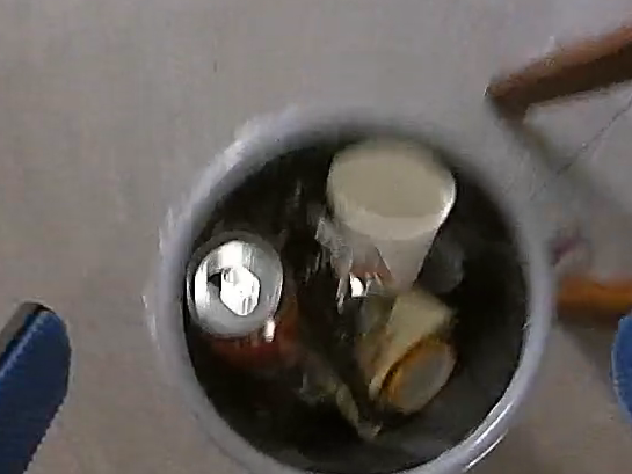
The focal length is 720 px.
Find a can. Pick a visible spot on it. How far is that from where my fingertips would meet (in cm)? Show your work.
Where the fingertips would meet: pixel (347, 332), depth ~ 13.1 cm
Can: pixel (239, 297), depth ~ 37.2 cm
Forward = object depth - fingertip depth = 37.2 - 13.1 = 24.1 cm
Right of the fingertips ~ -5.8 cm
Down from the fingertips ~ 4.6 cm
Total distance = sqrt(forward**2 + right**2 + down**2) = sqrt(24.1**2 + (-5.8)**2 + 4.6**2) = 25.2 cm
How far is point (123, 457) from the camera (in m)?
0.560
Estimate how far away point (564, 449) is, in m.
0.637
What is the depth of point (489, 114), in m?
0.687
